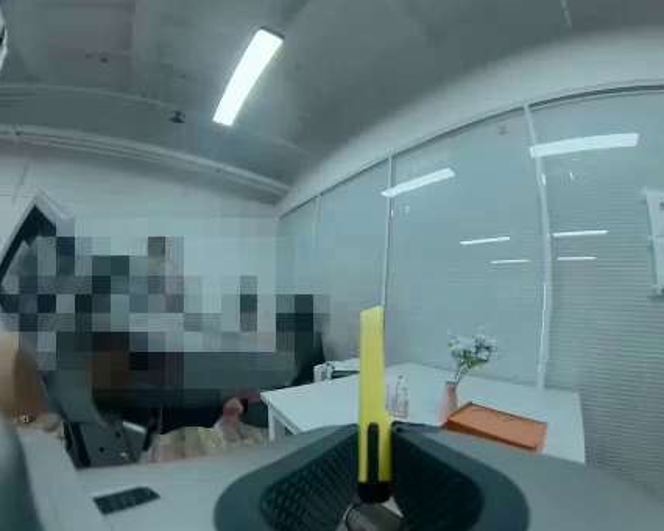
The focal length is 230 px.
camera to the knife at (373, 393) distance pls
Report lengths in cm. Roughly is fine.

I'd say 10 cm.

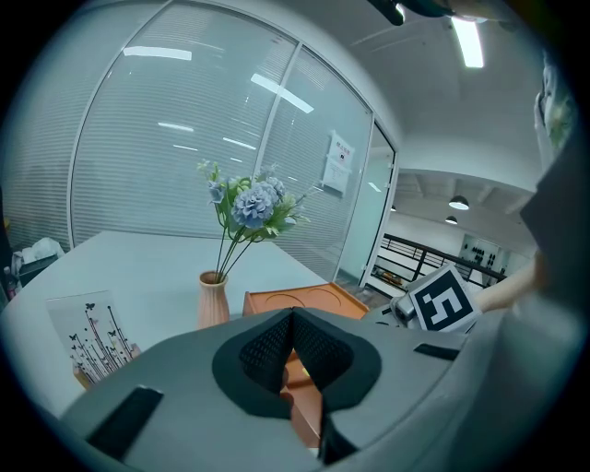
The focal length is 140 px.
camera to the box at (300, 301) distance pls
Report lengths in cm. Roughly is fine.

I'd say 28 cm.

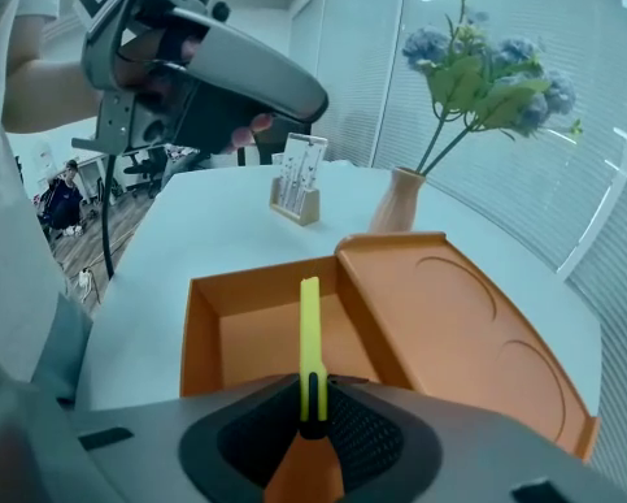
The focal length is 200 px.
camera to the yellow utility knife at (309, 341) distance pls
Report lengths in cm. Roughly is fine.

I'd say 12 cm.

